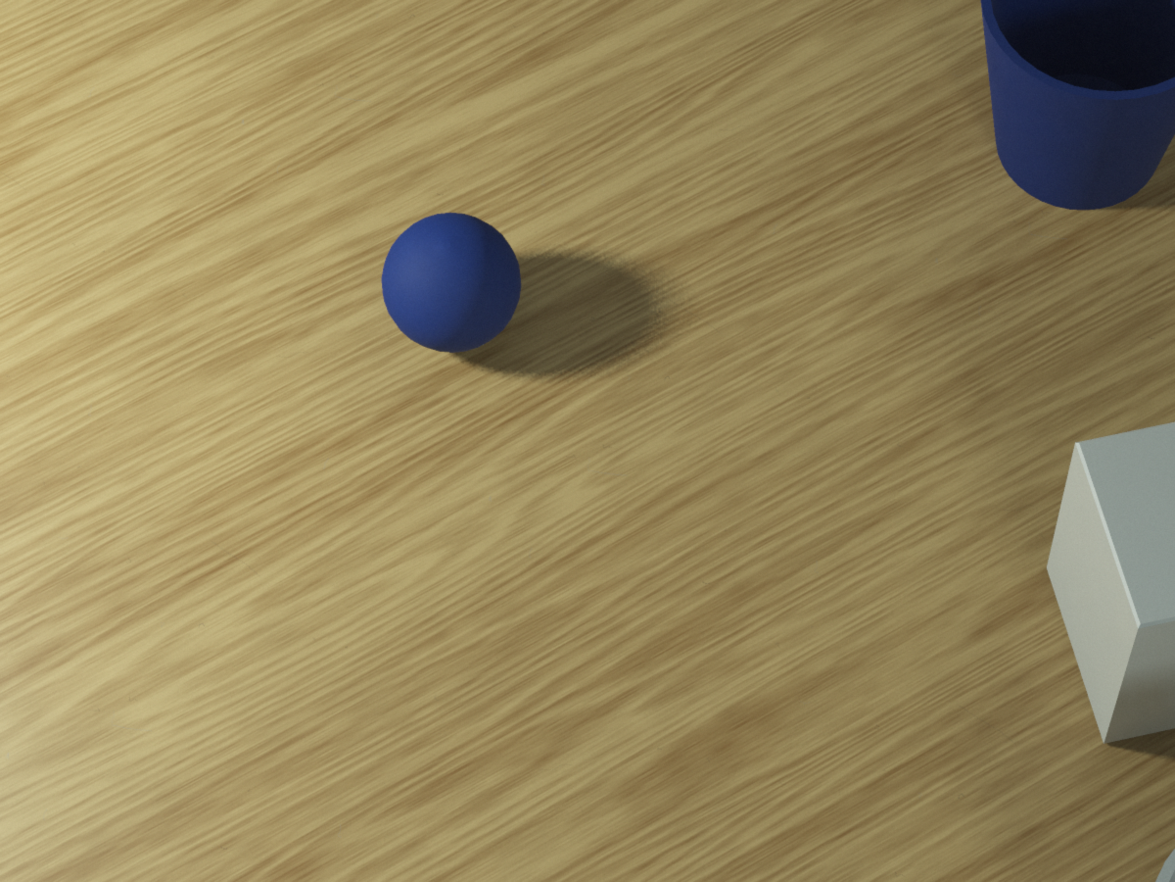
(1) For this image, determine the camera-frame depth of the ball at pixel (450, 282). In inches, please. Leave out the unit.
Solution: 36.8
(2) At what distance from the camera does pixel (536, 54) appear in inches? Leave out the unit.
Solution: 40.3
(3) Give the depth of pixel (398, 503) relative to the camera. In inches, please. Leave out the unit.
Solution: 37.2
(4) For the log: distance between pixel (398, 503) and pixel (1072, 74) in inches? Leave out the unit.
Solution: 10.3
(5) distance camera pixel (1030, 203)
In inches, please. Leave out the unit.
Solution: 39.0
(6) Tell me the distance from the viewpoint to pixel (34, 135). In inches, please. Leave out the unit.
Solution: 39.9
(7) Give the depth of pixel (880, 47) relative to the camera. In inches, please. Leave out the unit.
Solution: 40.2
